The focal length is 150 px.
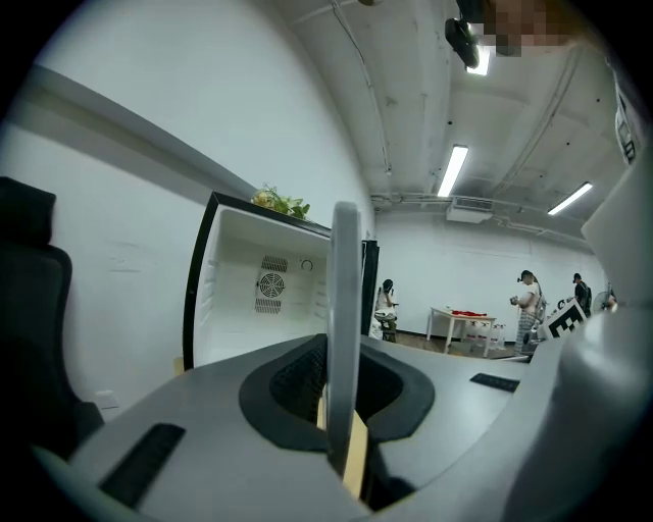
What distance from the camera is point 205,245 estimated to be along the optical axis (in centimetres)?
24.4

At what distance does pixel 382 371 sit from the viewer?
0.209ft

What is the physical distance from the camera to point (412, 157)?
2166 mm

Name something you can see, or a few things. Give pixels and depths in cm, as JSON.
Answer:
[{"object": "fridge", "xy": [268, 297], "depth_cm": 49.8}, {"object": "shelf", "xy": [235, 291], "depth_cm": 44.3}]

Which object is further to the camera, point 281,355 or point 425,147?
point 425,147

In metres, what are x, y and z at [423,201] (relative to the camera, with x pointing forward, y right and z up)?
(2.996, 2.172, 1.331)

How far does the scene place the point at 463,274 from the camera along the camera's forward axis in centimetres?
282.8

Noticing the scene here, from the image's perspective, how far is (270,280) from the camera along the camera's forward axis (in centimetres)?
50.4

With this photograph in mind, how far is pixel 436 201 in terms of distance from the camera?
2.896m

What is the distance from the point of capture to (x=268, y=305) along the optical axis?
1.646ft

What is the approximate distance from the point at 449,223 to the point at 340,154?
3.252 metres

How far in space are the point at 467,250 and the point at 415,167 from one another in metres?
2.308

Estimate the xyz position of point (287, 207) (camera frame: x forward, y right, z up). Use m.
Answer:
(0.389, -0.106, 0.141)

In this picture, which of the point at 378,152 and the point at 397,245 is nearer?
the point at 378,152

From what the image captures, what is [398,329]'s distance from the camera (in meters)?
3.130

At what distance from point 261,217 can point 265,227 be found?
0.044m

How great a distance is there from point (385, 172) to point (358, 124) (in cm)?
109.1

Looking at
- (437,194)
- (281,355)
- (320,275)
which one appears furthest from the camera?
(437,194)
